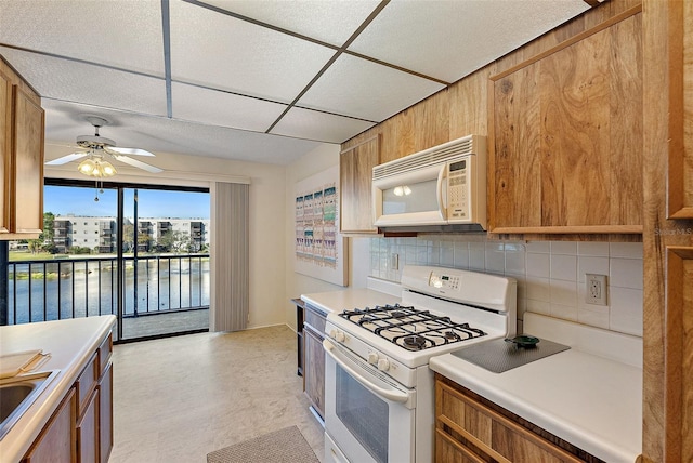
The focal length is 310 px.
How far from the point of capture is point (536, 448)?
0.91m

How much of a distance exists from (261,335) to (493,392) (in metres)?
3.70

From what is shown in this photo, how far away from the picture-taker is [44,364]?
132 cm

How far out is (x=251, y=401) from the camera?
8.46ft

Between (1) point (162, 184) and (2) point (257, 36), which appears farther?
(1) point (162, 184)

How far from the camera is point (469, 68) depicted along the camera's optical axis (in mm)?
1434

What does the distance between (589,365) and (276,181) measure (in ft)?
13.9

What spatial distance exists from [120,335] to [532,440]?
4.66 m

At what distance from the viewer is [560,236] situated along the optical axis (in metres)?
1.12

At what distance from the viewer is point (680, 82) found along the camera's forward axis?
644 millimetres

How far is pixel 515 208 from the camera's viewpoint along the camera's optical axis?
126 centimetres

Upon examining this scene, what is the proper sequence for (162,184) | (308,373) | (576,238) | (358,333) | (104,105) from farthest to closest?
(162,184)
(308,373)
(104,105)
(358,333)
(576,238)

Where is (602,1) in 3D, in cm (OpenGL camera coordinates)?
(84, 76, -102)

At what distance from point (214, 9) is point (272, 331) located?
13.2 ft

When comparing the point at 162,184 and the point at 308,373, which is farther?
the point at 162,184

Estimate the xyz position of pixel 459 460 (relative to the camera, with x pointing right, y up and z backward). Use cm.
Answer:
(42, -85, -115)

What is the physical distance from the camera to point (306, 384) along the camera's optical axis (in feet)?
8.09

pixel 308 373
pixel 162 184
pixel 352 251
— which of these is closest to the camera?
pixel 308 373

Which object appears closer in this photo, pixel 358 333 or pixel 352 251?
pixel 358 333

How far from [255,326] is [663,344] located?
4.52 metres

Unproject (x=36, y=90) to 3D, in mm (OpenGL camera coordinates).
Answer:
(-1650, 752, -1646)

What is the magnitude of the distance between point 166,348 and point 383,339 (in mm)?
3405

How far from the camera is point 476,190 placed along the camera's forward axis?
52.9 inches
